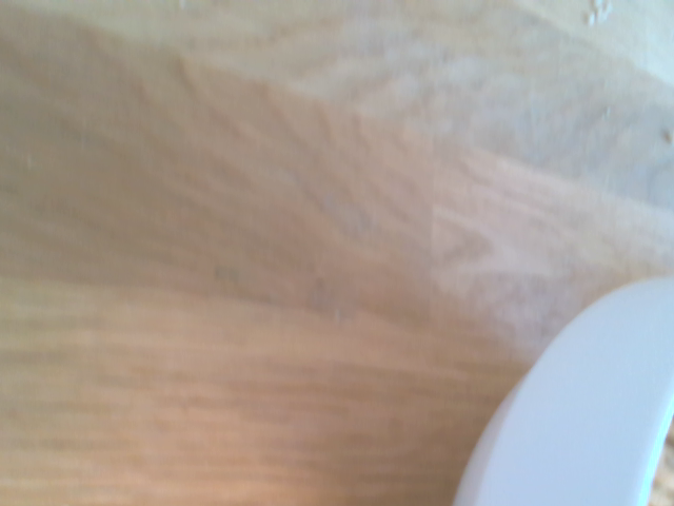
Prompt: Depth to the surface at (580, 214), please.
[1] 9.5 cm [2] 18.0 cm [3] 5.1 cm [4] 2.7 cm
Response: 2

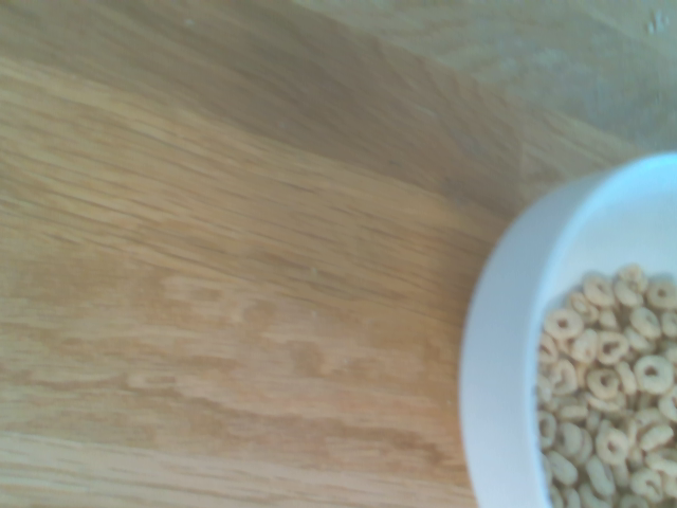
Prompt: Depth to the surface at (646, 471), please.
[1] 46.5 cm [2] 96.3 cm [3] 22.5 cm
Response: 3

